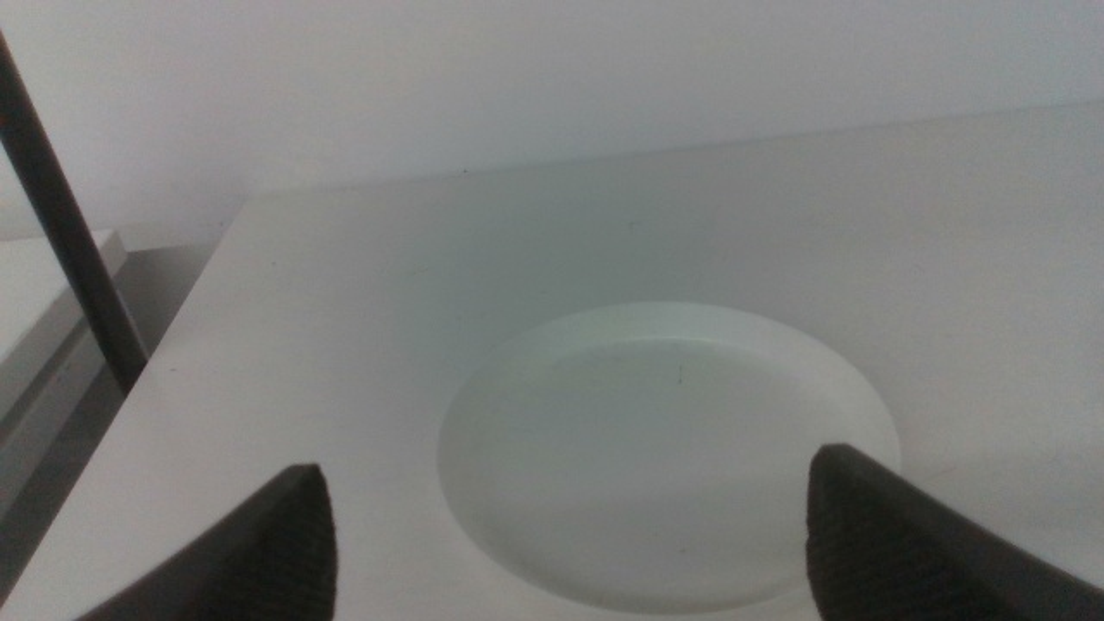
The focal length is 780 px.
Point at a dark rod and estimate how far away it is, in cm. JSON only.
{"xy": [62, 206], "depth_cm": 37.5}
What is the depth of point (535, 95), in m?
0.586
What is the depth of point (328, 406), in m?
0.395
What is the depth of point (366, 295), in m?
0.489
